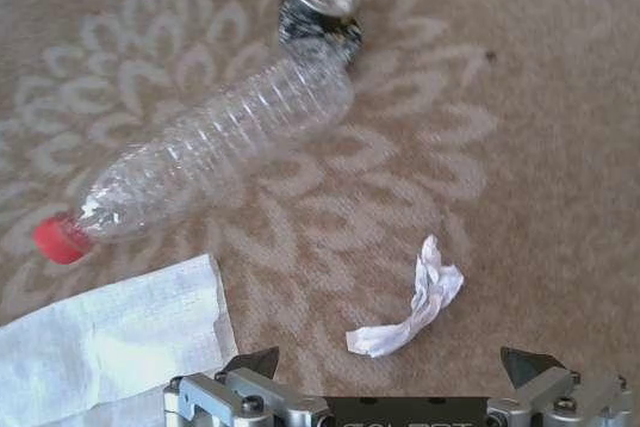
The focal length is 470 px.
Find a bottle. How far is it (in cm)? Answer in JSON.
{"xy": [161, 180], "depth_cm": 30.3}
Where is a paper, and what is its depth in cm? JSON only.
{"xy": [110, 344], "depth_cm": 30.3}
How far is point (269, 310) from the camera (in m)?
0.30
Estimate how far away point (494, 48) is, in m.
0.35
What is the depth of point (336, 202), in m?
0.32
